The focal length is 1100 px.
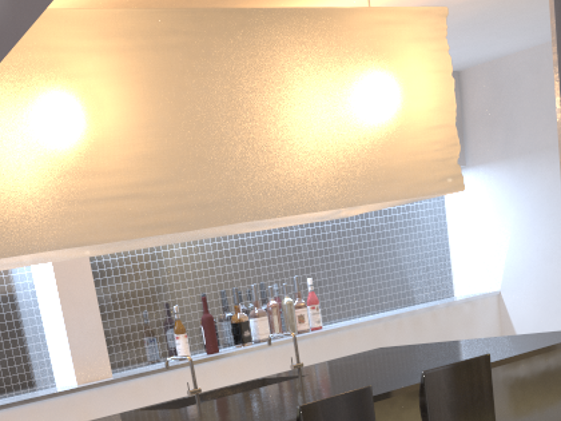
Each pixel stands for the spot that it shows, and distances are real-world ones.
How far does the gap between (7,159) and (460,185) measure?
1277 millimetres

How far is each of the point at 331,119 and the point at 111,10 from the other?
0.59m

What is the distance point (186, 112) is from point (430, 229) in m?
2.36

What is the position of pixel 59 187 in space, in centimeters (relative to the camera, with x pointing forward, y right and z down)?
(227, -42, -4)

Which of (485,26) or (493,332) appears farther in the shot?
(493,332)

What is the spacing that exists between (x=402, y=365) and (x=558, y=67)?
2.96 ft

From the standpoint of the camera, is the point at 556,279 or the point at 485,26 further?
the point at 556,279

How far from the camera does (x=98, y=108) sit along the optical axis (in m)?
2.36

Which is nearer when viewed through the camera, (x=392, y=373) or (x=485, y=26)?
(x=392, y=373)

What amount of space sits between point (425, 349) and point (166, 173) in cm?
103

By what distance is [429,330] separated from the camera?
14.2 feet

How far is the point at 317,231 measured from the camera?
4298mm

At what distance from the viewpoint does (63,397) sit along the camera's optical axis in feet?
10.7

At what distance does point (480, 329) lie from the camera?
4.53 metres

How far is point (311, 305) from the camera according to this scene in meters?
4.09

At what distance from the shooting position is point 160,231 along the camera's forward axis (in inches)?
95.0

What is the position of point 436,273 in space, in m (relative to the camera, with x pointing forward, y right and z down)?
(4.70, 0.62, 0.25)

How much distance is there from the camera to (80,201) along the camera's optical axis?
7.54ft

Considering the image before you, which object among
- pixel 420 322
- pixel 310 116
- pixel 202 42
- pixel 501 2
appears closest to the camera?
pixel 202 42

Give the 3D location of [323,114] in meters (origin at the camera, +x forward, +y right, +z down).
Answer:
(2.76, 0.10, -0.19)

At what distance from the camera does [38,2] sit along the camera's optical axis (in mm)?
269

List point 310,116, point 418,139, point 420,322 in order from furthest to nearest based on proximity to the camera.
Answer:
1. point 420,322
2. point 418,139
3. point 310,116

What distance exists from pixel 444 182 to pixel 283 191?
536mm
